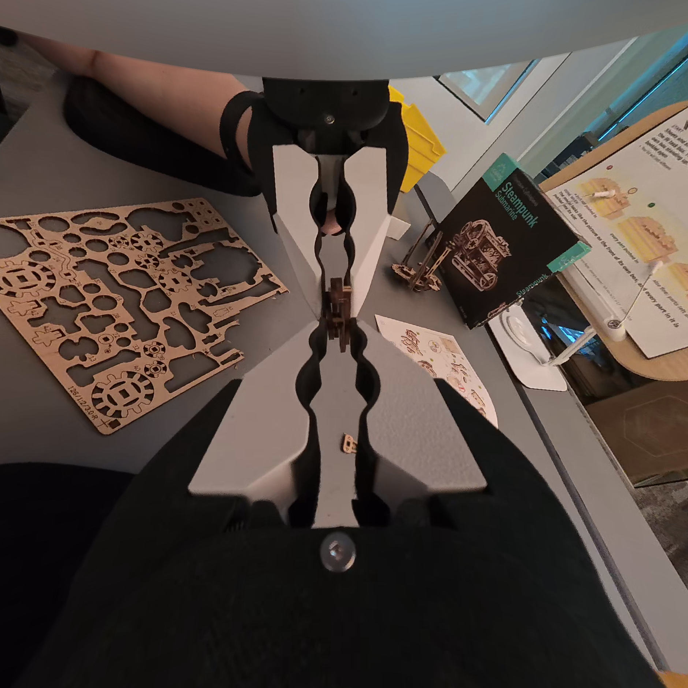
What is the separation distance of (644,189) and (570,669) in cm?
55.9

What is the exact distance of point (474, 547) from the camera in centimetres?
5.1

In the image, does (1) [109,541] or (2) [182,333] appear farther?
(2) [182,333]

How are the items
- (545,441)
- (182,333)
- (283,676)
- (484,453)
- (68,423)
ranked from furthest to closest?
1. (545,441)
2. (182,333)
3. (68,423)
4. (484,453)
5. (283,676)

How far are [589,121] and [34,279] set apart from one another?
4052mm

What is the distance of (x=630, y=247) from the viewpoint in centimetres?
37.8

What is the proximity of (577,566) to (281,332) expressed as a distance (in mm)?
244

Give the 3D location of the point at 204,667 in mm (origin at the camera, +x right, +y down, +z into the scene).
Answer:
(-18, 43, 39)

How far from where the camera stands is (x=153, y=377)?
7.55 inches

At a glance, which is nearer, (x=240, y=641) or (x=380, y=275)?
(x=240, y=641)

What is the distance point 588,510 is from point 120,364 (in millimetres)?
521

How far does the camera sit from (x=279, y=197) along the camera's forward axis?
0.534 ft

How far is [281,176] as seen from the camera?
16.5 cm

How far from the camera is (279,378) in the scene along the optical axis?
0.311 ft

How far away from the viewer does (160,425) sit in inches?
7.18

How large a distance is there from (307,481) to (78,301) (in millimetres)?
216

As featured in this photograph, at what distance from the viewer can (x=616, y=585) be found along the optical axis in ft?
1.073

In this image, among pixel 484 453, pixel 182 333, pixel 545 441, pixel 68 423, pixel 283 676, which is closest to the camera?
pixel 283 676

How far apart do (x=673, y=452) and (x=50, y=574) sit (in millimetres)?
2905

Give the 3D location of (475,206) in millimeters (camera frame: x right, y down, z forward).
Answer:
(203, -215, 462)

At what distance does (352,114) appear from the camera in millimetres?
169

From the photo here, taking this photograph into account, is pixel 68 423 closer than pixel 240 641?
No

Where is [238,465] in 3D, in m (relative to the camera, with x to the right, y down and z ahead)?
(-0.025, 0.028, 0.068)
